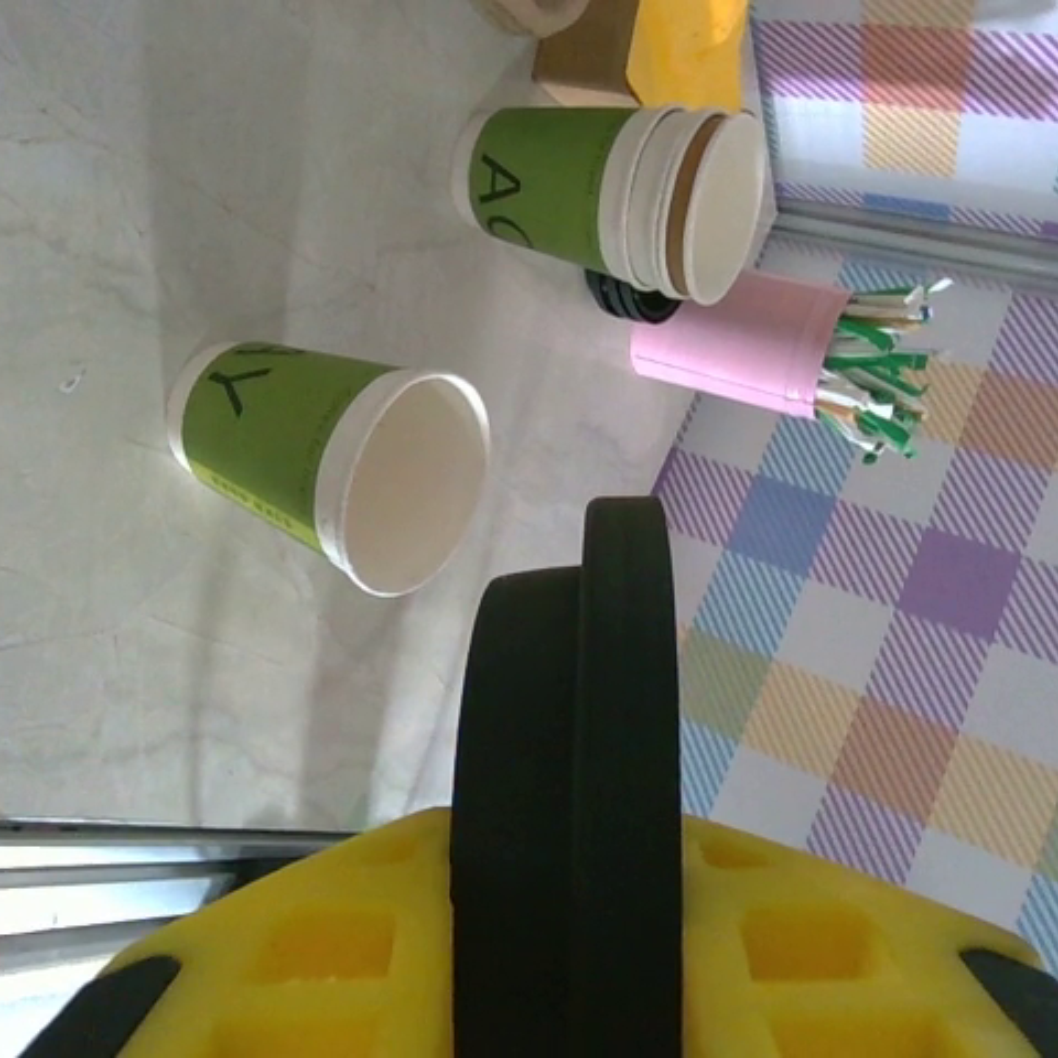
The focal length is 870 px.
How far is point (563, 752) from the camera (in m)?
0.08
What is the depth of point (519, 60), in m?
0.47
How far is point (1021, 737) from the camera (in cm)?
75.8
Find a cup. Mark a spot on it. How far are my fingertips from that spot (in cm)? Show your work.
Where the fingertips would meet: pixel (563, 859), depth ≈ 9.3 cm
Cup: pixel (360, 457), depth ≈ 29.0 cm
Ahead = object depth - fingertip depth = 29.0 - 9.3 = 19.7 cm
Right of the fingertips ≈ -6.6 cm
Down from the fingertips ≈ -6.0 cm
Total distance = √(ahead² + right² + down²) = √(19.7² + (-6.6)² + (-6.0)²) = 21.6 cm
